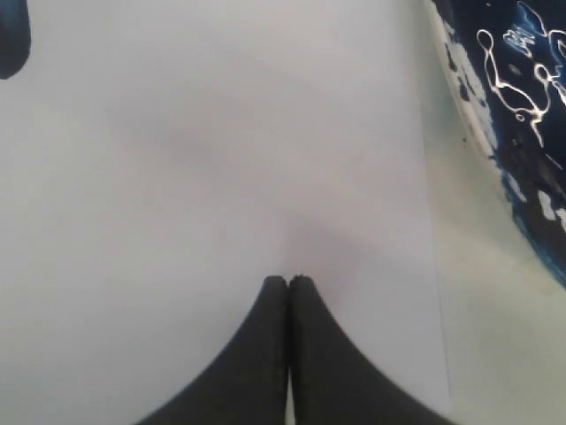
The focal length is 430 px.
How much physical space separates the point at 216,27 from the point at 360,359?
11.8 cm

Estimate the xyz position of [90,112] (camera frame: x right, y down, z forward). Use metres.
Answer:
(-0.058, -0.025, 0.135)

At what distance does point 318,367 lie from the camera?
74mm

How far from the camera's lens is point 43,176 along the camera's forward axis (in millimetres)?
127

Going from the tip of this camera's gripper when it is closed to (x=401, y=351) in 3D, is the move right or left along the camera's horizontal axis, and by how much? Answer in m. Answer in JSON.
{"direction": "right", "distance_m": 0.035}

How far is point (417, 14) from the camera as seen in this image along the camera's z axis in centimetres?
16.8

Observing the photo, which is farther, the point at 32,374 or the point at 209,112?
the point at 209,112

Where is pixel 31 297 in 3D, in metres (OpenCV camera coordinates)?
(-0.068, 0.028, 0.119)

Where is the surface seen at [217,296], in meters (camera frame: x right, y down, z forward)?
(-0.019, 0.030, 0.128)

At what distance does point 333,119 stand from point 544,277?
0.089 meters

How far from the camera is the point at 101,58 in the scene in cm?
14.0

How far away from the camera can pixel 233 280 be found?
0.427 feet

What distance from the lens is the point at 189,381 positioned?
0.121 metres

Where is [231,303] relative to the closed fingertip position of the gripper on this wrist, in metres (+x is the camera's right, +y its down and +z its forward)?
(-0.016, 0.001, 0.009)

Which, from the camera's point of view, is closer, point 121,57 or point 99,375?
point 99,375

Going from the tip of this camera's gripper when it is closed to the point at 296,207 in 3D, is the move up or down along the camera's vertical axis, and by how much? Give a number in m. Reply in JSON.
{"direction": "up", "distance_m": 0.027}

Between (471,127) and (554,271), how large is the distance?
4.6 cm

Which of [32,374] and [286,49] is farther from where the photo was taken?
[286,49]

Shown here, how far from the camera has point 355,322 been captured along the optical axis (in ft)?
0.439

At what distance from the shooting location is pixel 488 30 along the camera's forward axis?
16.0 cm

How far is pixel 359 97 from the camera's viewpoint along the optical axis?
0.154 m

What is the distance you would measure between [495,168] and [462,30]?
0.059 metres

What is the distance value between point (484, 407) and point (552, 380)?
0.026 metres

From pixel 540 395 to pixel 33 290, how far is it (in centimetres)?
15.5

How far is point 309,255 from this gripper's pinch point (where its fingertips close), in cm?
2.2
